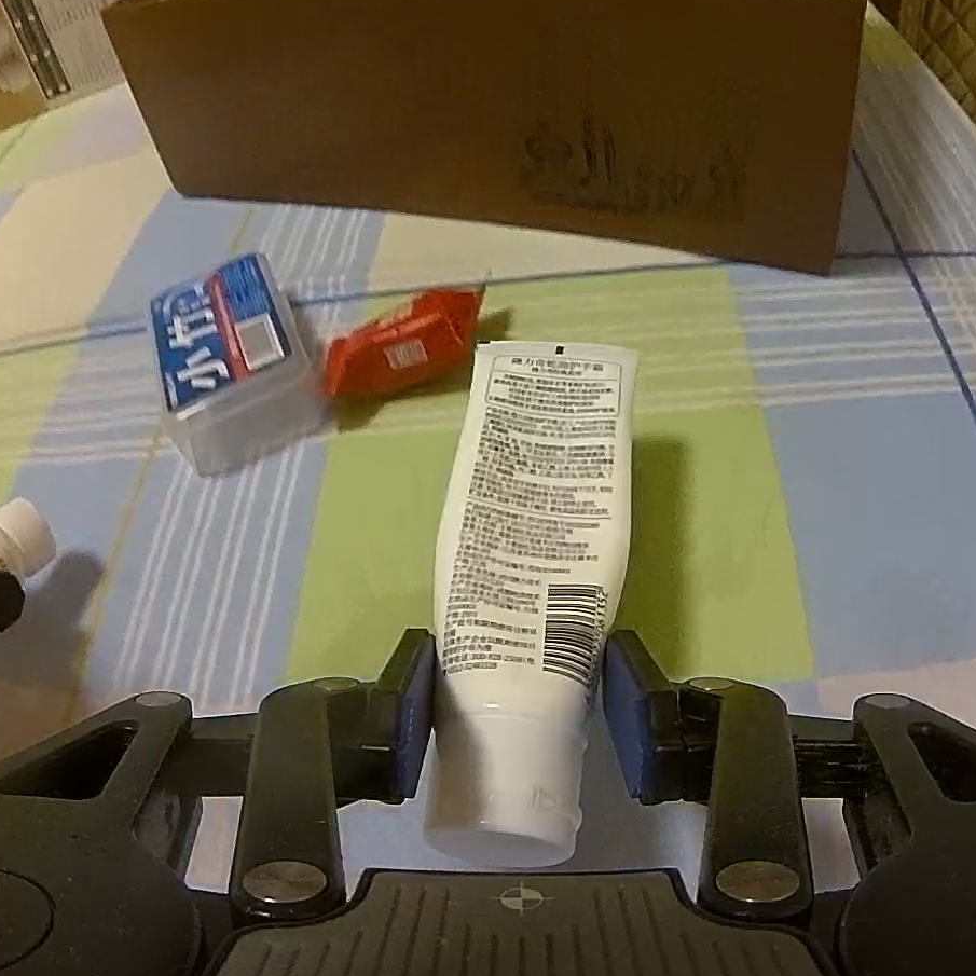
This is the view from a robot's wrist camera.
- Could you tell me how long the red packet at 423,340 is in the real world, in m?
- 0.058m
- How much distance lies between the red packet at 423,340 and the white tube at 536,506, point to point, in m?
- 0.121m
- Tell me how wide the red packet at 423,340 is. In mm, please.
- 27mm
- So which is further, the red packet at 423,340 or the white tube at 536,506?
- The red packet
